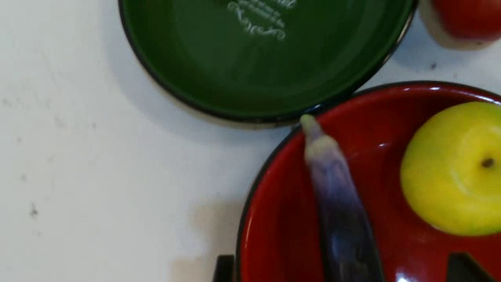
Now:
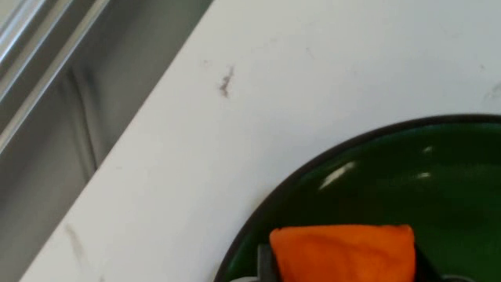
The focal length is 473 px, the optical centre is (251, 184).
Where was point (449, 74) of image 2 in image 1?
out of view
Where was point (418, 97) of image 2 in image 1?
out of view
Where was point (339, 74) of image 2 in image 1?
out of view
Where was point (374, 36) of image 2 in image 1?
out of view
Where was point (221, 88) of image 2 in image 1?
out of view
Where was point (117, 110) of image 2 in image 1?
out of view
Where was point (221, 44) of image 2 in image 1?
out of view
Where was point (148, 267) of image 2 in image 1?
out of view
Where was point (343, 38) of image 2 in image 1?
out of view
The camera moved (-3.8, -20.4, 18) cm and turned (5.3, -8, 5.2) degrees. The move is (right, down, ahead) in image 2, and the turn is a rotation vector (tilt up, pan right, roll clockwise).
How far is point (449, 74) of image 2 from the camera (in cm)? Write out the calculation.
Match in image 1: out of view, so can't triangulate
Depth ≈ 24.7 cm
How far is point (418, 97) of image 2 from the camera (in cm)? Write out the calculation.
Match in image 1: out of view, so can't triangulate
Depth ≈ 24.9 cm
